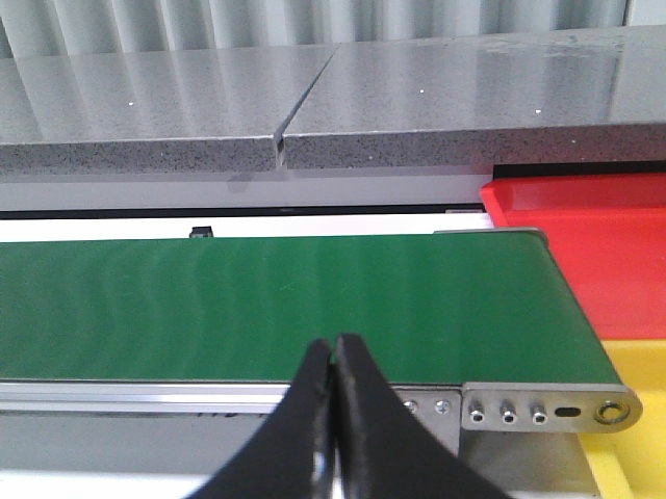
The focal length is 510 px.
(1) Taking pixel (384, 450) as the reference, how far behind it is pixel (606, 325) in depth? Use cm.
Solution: 31.0
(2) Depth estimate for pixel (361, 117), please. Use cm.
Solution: 56.0
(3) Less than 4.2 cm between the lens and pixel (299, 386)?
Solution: no
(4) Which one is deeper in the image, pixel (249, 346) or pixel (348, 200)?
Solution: pixel (348, 200)
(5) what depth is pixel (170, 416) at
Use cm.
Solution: 27.2
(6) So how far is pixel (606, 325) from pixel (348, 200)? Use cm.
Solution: 28.3
